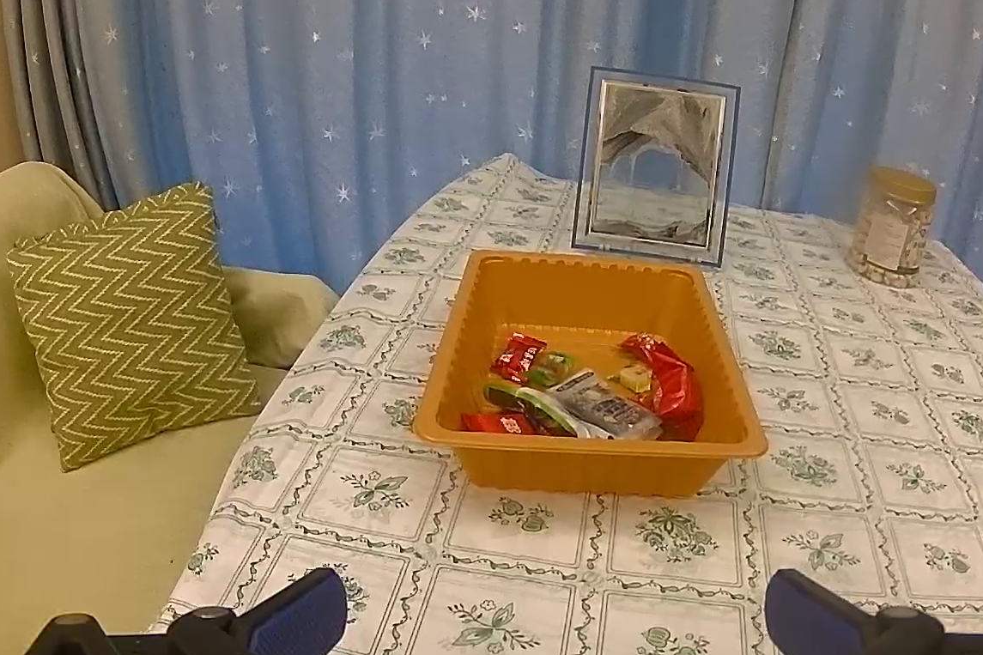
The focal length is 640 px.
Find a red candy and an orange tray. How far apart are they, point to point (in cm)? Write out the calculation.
Red candy: pixel (676, 397), depth ≈ 45.3 cm
Orange tray: pixel (580, 303), depth ≈ 58.9 cm
Offset in the image plane ≈ 11.1 cm
Depth offset = 58.9 - 45.3 = 13.6 cm
Straight-line distance = √(offset in the image plane² + depth offset²) = √(11.1² + 13.6²) = 17.6 cm
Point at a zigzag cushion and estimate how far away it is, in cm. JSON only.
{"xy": [123, 300], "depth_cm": 82.2}
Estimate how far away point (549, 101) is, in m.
0.931
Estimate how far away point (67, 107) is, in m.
0.900
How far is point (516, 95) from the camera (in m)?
0.929
